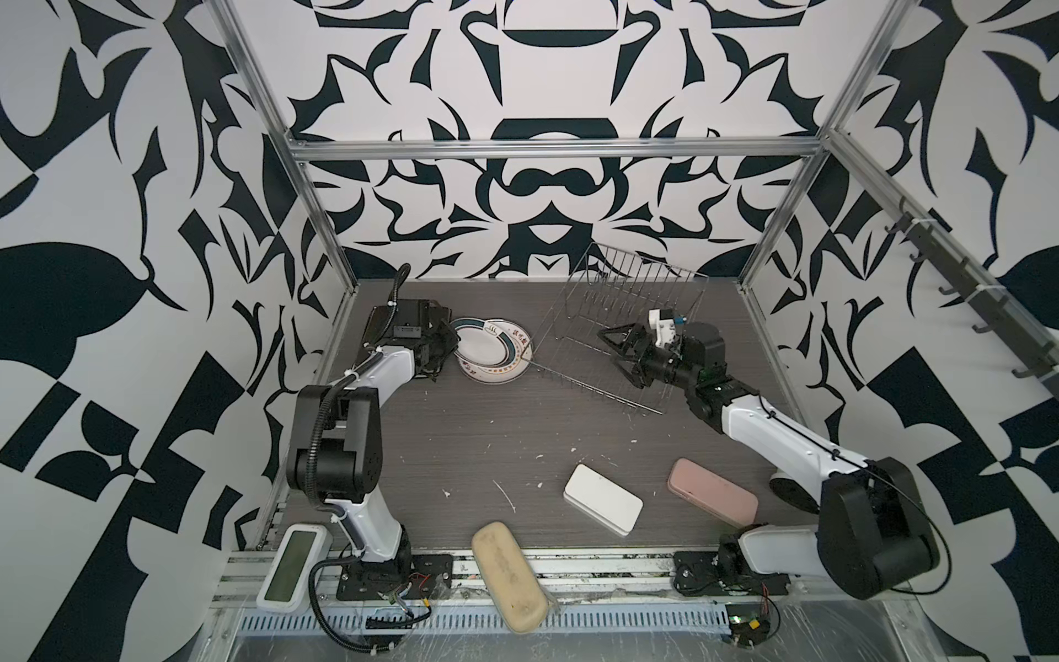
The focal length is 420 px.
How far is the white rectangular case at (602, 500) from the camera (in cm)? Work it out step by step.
Real span ≈ 8.0 cm
Edges: (591, 518), (613, 481)
Apparent span = √((613 - 591)² + (518 - 481)²) = 43 px
Distance = focal length · real span / apparent span = 420 · 8.0 / 43 = 78.1 cm
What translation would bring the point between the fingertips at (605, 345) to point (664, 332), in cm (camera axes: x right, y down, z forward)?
10.4, -2.6, -4.0
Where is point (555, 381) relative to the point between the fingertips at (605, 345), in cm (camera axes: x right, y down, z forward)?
-9.3, 9.3, 15.2
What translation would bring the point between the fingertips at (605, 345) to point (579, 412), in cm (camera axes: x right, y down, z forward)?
-3.7, 16.3, 14.0
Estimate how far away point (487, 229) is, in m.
1.16
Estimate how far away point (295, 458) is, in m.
0.49
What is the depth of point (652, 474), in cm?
86.7
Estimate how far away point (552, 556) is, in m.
0.79
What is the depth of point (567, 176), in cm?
102.9
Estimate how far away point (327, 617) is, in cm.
71.6
